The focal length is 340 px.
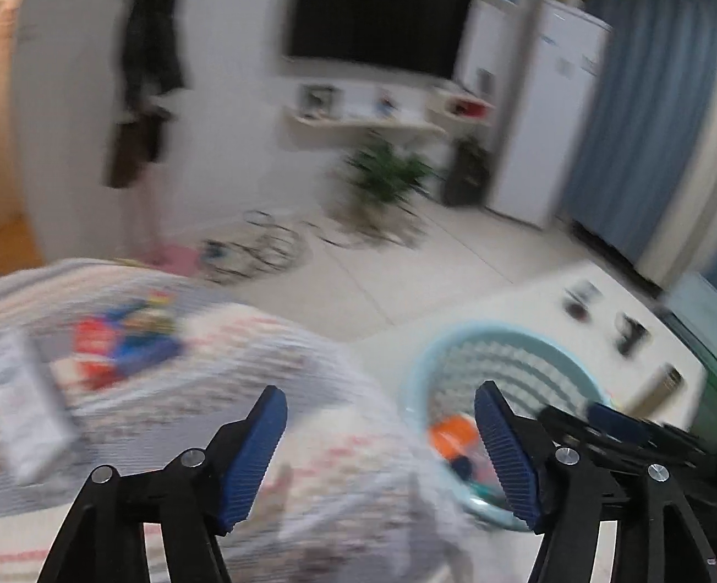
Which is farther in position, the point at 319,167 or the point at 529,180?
the point at 529,180

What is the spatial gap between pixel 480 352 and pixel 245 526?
0.36 metres

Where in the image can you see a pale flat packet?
(25, 419)

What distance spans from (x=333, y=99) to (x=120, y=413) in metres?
1.73

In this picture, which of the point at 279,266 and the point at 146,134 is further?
the point at 279,266

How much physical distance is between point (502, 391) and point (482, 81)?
88.23 inches

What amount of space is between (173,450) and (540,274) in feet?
6.66

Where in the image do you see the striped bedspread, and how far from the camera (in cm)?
(124, 419), 17.8 cm

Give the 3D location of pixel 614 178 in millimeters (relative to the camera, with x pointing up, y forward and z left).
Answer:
(854, 1847, -1845)

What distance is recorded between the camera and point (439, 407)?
1.554 feet

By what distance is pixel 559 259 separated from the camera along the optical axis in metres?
1.99

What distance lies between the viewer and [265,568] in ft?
0.43

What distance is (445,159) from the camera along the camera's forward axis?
85.07 inches

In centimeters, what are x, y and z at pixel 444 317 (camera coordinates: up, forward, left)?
(-6.2, 80.2, -20.9)

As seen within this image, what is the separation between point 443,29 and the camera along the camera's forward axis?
1.46 meters

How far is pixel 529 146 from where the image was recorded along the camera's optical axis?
1960mm

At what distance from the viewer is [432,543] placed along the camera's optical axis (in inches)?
6.03

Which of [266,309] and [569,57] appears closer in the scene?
[266,309]
